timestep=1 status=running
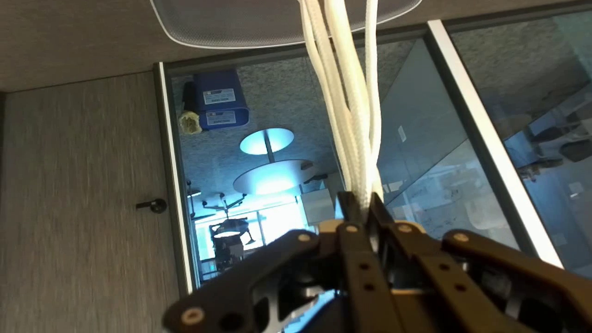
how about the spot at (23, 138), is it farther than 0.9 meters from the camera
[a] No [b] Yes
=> [b] Yes
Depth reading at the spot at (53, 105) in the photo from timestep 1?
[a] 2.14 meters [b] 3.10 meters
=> [a] 2.14 meters
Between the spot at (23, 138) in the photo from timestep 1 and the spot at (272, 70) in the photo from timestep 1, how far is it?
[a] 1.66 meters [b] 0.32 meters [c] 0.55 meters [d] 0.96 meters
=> [a] 1.66 meters
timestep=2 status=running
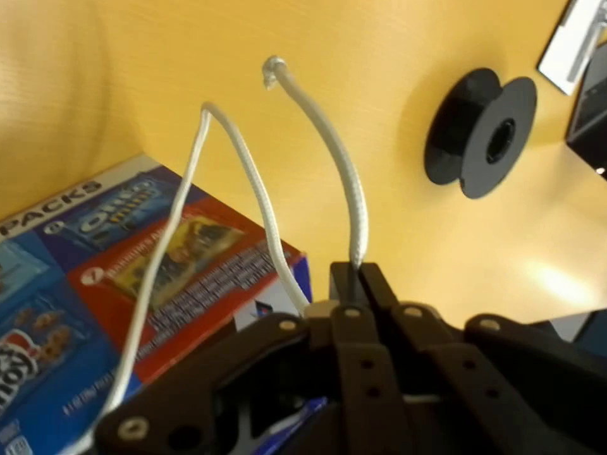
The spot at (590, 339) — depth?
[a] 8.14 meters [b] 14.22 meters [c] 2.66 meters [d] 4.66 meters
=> [d] 4.66 meters
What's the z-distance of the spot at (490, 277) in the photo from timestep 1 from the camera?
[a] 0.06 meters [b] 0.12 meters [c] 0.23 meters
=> [b] 0.12 meters
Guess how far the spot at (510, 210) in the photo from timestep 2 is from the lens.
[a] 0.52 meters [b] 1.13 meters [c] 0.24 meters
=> [b] 1.13 meters
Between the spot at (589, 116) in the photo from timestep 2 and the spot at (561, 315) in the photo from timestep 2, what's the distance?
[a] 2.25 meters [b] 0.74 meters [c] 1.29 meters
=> [c] 1.29 meters
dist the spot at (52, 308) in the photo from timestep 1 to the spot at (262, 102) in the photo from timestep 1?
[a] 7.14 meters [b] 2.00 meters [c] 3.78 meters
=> [b] 2.00 meters
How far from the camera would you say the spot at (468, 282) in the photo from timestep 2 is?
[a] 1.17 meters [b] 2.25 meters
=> [a] 1.17 meters
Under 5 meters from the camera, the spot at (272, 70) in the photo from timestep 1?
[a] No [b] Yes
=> [b] Yes
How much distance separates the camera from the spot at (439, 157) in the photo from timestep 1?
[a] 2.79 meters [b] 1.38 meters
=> [a] 2.79 meters
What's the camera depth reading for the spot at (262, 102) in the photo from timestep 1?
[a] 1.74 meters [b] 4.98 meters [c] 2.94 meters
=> [c] 2.94 meters
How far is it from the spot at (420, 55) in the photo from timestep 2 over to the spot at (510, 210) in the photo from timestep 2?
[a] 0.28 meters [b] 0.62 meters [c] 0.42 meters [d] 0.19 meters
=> [b] 0.62 meters
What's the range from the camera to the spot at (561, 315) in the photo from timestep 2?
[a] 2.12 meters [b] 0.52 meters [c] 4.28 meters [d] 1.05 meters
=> [a] 2.12 meters
